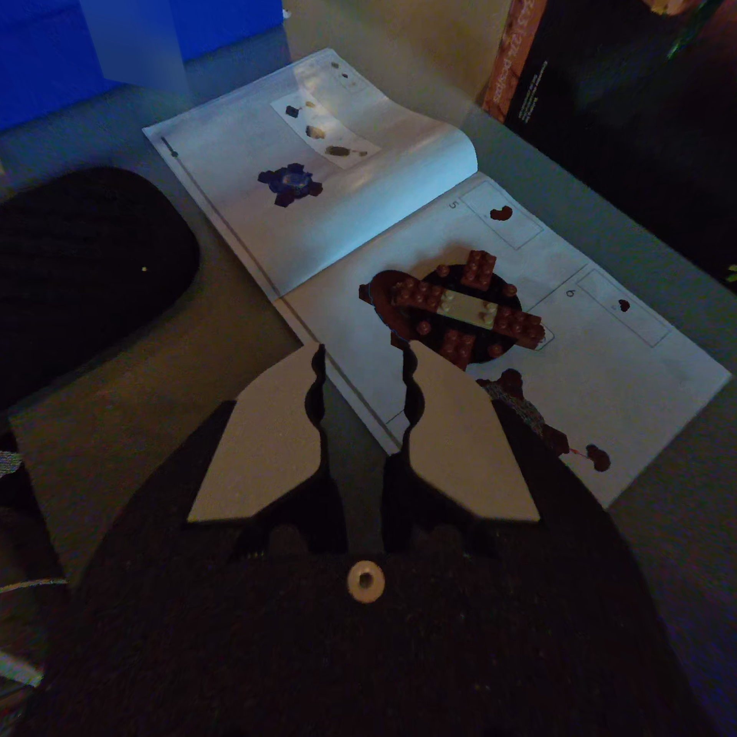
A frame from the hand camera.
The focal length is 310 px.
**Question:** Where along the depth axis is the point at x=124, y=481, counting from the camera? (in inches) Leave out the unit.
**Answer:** 6.1

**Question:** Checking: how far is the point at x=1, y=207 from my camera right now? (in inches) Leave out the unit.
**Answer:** 7.7

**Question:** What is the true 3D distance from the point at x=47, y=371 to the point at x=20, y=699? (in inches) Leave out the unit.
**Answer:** 6.1

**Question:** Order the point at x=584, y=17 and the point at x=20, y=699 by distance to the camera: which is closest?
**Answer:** point at x=20, y=699

